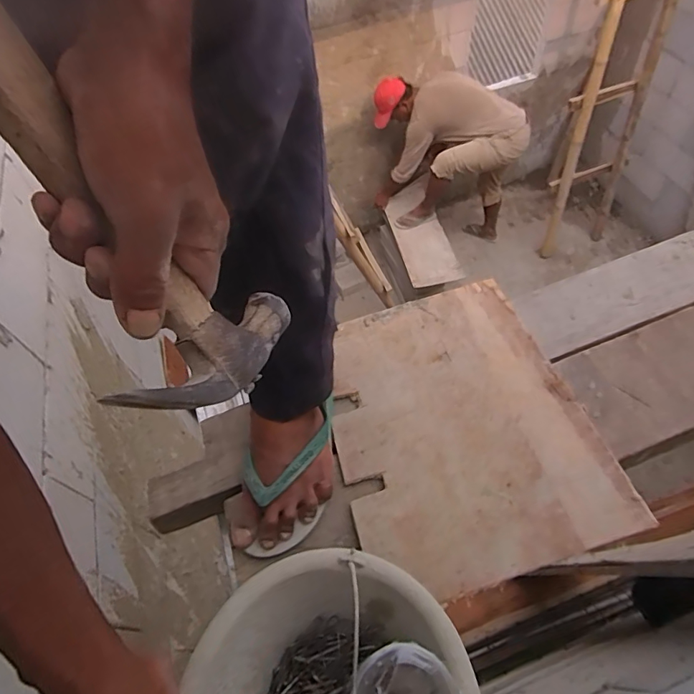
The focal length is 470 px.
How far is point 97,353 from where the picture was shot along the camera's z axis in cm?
142.0

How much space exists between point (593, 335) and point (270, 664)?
57.6 cm

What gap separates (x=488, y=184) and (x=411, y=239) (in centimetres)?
53.4

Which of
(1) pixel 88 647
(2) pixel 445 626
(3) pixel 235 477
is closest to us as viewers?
(1) pixel 88 647

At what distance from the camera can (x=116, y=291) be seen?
0.236 meters

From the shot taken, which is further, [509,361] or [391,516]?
[509,361]

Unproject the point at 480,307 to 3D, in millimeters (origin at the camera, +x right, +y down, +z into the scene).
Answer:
(199, -59, 696)

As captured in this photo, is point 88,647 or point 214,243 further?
point 88,647

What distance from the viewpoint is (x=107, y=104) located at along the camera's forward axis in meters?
0.203

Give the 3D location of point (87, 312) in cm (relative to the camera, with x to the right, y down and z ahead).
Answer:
(-82.8, -10.9, 149.6)

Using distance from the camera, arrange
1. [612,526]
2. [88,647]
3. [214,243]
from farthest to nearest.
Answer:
[612,526] → [88,647] → [214,243]

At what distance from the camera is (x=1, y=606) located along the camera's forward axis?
270 mm

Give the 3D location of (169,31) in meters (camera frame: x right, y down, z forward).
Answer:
(-0.081, -0.143, 0.212)

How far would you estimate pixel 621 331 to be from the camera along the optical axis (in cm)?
64.1

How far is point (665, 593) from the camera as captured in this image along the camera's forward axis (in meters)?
1.226

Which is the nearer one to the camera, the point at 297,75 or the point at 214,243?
the point at 214,243

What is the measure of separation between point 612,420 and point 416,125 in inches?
90.32

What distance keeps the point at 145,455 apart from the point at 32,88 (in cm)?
148.3

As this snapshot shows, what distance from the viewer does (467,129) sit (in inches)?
93.87

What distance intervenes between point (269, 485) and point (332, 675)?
21.0cm

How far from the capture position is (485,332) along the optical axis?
663 mm

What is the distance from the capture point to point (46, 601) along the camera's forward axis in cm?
28.7

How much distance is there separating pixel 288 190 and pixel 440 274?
2.417m
